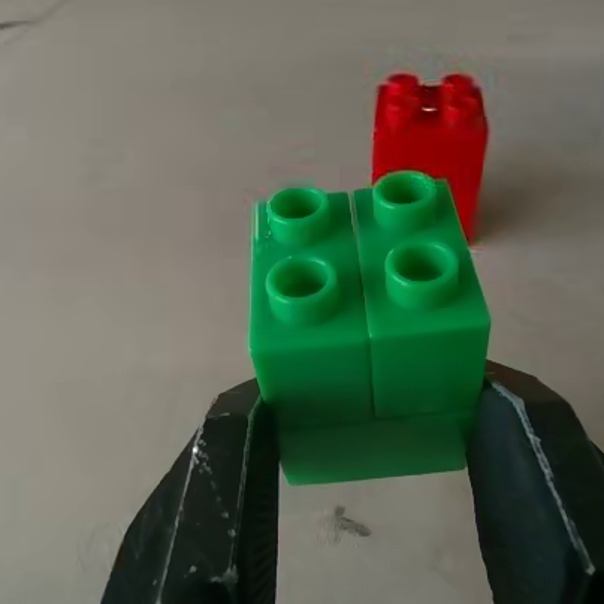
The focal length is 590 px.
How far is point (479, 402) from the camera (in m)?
0.09
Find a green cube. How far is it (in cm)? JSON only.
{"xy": [307, 307], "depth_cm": 8.0}
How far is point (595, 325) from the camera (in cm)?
15.1
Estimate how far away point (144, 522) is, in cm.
6.6
